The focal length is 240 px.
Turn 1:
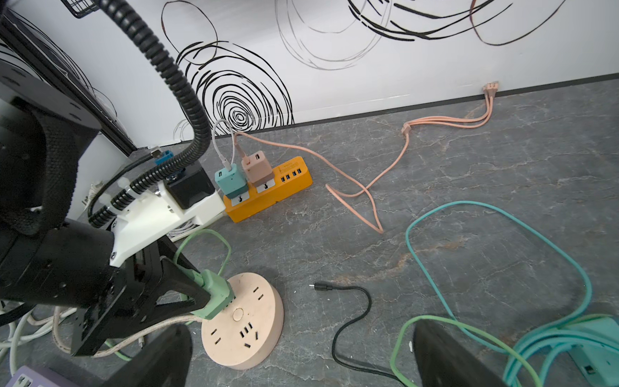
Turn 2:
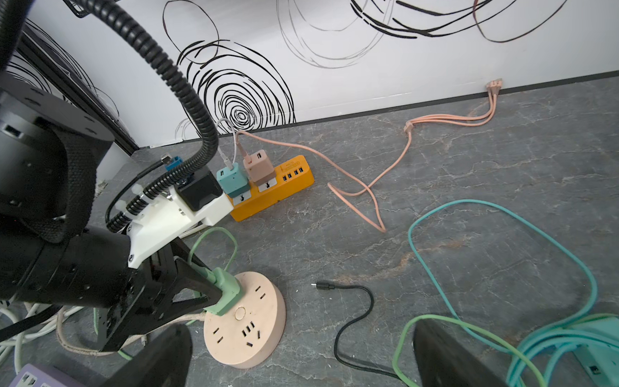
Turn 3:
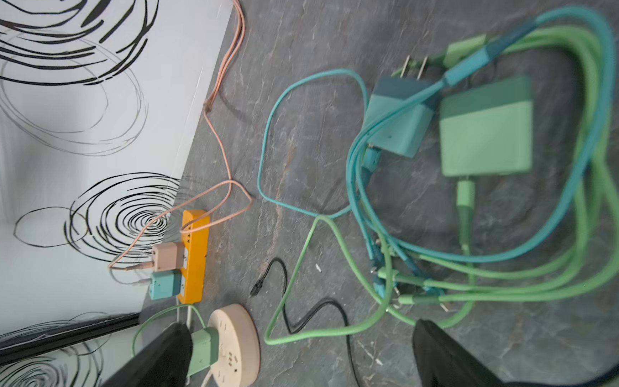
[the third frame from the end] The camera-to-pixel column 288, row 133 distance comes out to 54.3 centimetres.
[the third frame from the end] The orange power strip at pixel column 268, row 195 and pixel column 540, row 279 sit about 35.5 centimetres from each other.
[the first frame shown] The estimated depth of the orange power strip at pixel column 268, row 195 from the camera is 40.8 centimetres.
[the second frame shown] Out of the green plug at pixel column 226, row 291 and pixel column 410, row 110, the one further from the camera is pixel column 410, row 110.
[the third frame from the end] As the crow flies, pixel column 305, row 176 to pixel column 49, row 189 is 31.3 centimetres.
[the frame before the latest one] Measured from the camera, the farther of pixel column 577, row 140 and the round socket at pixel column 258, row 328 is pixel column 577, row 140.
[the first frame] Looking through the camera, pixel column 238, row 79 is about 55.1 centimetres away.
